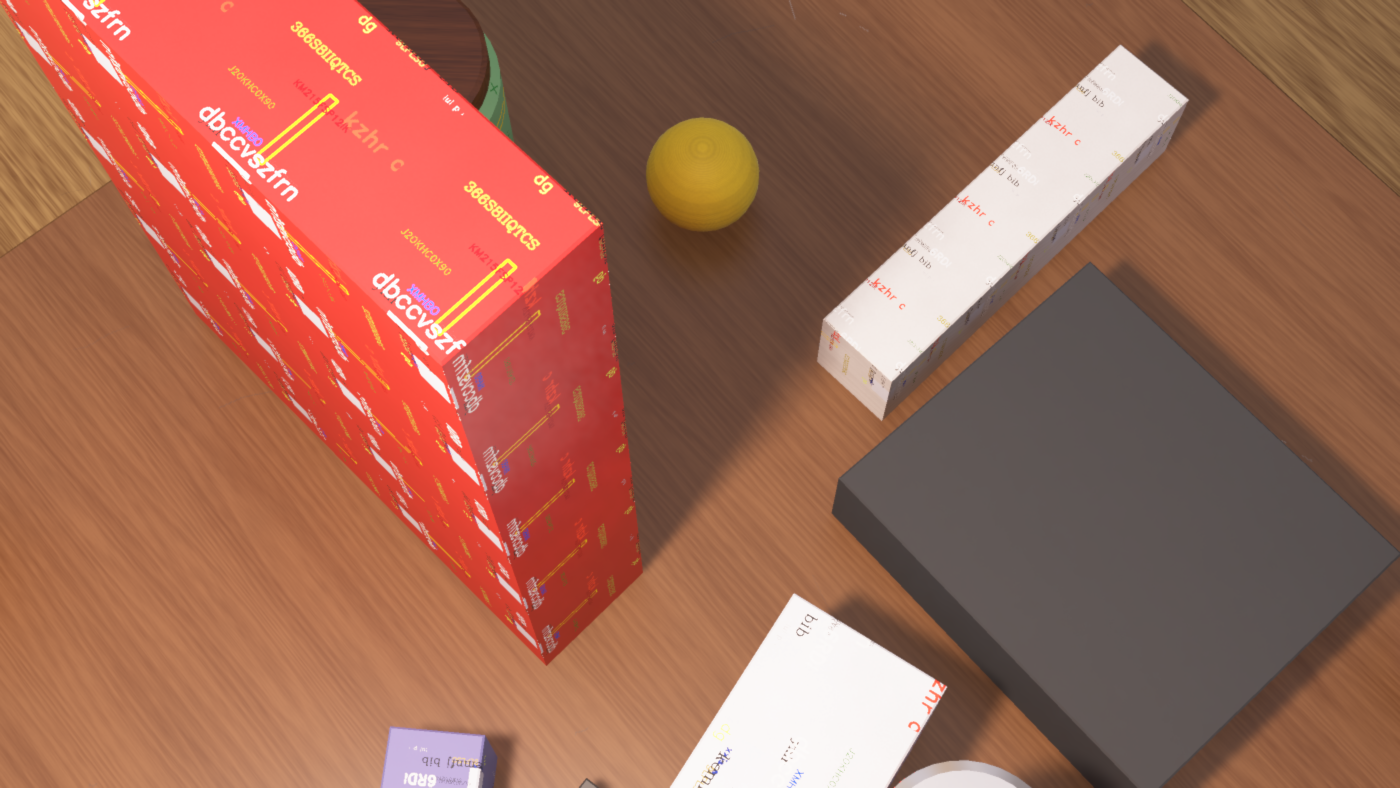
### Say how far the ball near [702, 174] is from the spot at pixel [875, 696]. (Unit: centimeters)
approximately 23.7 centimetres

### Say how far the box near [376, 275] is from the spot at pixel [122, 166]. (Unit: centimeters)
approximately 21.9 centimetres

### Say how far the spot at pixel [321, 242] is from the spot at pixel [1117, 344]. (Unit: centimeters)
approximately 38.8 centimetres

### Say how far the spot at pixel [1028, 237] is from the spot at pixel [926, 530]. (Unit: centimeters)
approximately 13.4 centimetres

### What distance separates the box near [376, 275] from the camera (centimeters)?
approximately 46.3 centimetres

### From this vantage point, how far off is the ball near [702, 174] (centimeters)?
approximately 78.1 centimetres

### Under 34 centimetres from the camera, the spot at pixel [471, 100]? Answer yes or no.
no

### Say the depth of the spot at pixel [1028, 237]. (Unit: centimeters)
approximately 77.0 centimetres

